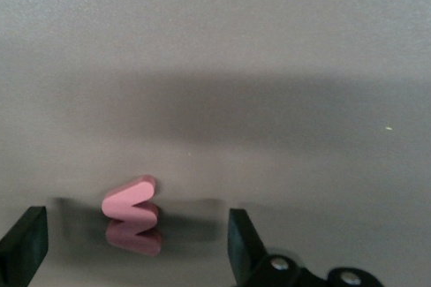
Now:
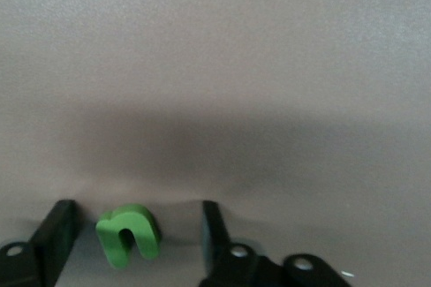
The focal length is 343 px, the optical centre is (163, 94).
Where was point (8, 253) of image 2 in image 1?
on the gripper
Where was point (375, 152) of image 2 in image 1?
out of view
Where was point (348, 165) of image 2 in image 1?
out of view
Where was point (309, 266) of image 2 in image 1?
on the gripper
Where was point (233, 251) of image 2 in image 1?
on the gripper
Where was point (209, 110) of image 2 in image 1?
out of view
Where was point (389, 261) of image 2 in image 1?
out of view
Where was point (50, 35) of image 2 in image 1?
out of view
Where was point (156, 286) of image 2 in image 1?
out of view
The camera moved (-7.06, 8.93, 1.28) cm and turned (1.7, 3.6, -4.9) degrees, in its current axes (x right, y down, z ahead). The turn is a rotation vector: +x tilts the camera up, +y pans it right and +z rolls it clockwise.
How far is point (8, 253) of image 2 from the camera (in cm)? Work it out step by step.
In image 1: it moves with the camera, so can't triangulate
Depth ≈ 11.2 cm
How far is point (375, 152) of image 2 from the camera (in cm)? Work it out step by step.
In image 1: out of view, so can't triangulate
Depth ≈ 15.0 cm
